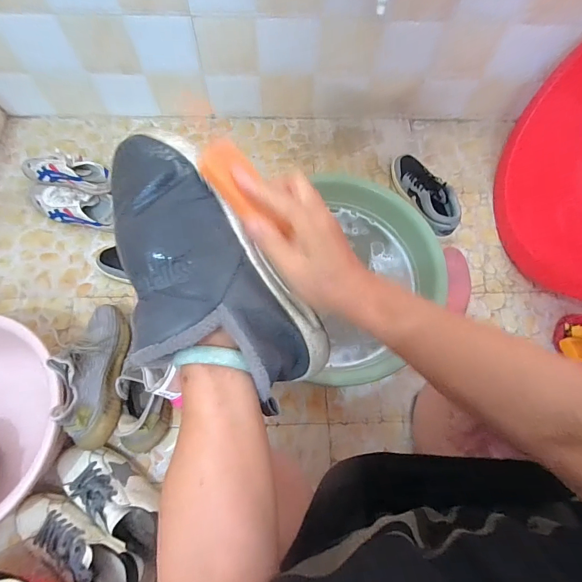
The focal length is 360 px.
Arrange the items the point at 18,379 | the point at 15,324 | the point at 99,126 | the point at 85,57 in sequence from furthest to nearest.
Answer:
1. the point at 99,126
2. the point at 85,57
3. the point at 18,379
4. the point at 15,324

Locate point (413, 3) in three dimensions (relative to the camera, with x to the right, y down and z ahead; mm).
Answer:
(254, -598, 738)

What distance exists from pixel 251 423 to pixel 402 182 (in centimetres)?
82.3

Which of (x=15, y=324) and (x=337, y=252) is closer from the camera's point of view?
(x=337, y=252)

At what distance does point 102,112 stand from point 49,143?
0.171 metres

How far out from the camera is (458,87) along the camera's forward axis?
37.75 inches

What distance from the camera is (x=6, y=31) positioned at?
31.39 inches

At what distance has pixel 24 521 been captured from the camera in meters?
0.642

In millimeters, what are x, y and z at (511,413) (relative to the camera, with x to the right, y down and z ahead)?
(165, 92, 265)

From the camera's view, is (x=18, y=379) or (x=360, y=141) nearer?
(x=18, y=379)

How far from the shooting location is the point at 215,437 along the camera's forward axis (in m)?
0.272

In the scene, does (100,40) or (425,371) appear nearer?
(425,371)

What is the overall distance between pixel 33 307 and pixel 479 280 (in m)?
1.068

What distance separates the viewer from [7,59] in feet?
2.820

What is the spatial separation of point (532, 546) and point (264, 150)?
0.958 m

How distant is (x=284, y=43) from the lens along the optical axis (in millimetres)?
836

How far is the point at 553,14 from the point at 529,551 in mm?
1010

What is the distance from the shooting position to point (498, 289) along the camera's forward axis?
87.9 cm

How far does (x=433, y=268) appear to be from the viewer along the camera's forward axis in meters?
0.727

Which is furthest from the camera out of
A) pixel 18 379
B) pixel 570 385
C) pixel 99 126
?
pixel 99 126

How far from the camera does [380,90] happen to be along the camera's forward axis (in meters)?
0.949

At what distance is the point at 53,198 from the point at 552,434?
3.461 ft

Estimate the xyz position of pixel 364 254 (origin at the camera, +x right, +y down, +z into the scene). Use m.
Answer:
(0.166, -0.082, 0.800)
